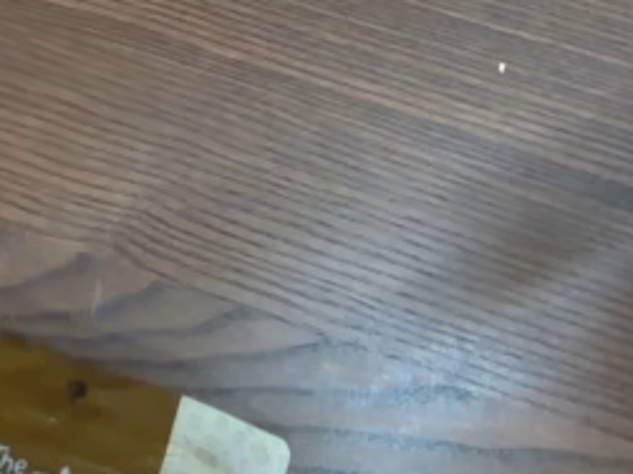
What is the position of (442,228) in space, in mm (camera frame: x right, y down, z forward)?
(45, -3, 313)

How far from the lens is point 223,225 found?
0.30m

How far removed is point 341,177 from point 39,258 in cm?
11.7

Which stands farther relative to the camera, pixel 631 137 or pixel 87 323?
pixel 631 137

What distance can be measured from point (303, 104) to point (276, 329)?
0.282ft

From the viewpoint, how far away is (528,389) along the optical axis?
0.30 metres

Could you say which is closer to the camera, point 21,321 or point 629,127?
point 21,321

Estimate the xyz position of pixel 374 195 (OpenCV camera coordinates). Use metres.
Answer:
(0.020, -0.015, 0.313)

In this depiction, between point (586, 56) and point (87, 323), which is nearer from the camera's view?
point (87, 323)

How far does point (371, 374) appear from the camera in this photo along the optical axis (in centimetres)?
30.0

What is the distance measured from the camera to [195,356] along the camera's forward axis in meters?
0.29

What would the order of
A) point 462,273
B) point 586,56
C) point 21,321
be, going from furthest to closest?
point 586,56 > point 462,273 > point 21,321

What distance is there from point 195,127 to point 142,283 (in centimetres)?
6.3

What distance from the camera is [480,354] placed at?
1.002 feet

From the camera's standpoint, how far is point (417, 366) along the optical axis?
30.2cm

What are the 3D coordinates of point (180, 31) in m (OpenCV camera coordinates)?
(-0.053, -0.079, 0.319)

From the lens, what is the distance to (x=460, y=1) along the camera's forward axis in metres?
0.33

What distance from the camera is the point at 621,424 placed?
1.002 feet

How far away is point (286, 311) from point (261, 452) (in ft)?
0.17

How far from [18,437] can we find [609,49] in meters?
0.26

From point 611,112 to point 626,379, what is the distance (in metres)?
0.10

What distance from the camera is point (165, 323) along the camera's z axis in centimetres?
29.5

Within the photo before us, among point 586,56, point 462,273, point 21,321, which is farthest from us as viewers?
point 586,56
